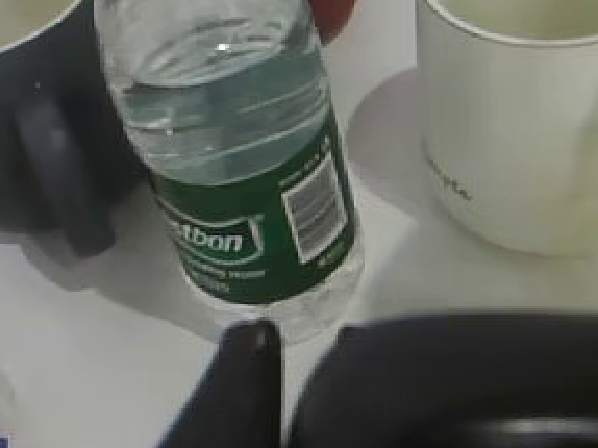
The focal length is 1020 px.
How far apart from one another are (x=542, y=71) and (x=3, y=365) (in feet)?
0.659

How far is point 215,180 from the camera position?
0.279 metres

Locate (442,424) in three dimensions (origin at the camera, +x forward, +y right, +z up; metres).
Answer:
(0.087, 0.012, -0.016)

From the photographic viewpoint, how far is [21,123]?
32.5 cm

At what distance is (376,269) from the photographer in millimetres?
348

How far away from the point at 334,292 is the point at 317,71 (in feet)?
0.263

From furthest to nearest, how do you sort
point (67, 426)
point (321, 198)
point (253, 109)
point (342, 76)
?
point (342, 76) > point (67, 426) > point (321, 198) > point (253, 109)

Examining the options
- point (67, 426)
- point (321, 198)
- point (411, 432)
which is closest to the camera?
point (411, 432)

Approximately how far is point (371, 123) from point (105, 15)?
160mm

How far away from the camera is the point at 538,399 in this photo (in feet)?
0.286

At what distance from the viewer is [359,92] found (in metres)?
0.414

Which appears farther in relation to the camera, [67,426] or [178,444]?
[67,426]

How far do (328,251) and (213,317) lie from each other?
4.6 cm

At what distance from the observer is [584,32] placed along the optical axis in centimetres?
34.9

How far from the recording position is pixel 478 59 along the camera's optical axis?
0.954 feet

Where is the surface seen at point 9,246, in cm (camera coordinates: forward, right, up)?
(38.8, -10.9, -0.8)

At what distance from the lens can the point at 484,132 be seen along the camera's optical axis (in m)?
0.308

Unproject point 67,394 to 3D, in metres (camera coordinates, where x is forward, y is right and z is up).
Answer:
(0.337, -0.075, -0.055)

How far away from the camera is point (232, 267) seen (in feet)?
0.999

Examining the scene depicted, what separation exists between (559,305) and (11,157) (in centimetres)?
18.4

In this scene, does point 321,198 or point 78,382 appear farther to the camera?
point 78,382

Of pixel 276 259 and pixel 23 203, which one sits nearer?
pixel 276 259
